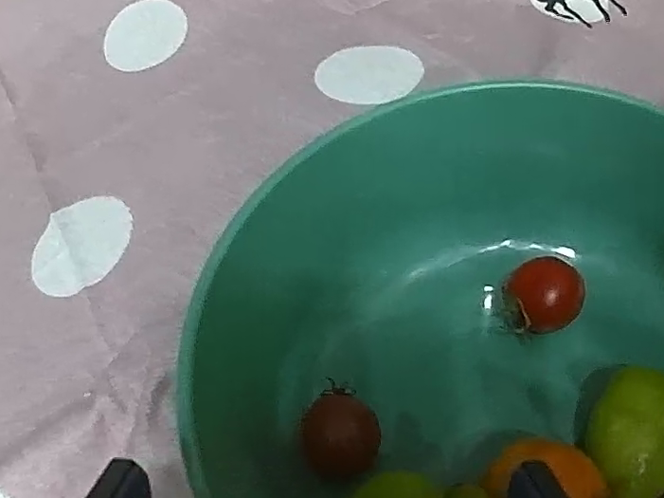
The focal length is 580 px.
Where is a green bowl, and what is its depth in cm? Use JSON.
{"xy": [428, 172], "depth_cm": 21.6}
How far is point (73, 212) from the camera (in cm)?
31.5
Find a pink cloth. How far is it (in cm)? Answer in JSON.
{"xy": [48, 125], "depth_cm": 36.4}
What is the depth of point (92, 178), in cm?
32.9
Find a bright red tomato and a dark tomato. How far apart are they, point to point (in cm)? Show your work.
Bright red tomato: pixel (543, 292), depth ≈ 21.0 cm
Dark tomato: pixel (341, 433), depth ≈ 19.4 cm
Difference across the image ≈ 9.1 cm
Depth difference = 21.0 - 19.4 = 1.6 cm
Distance = √(difference across the image² + depth difference²) = √(9.1² + 1.6²) = 9.2 cm
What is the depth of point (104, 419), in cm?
20.4
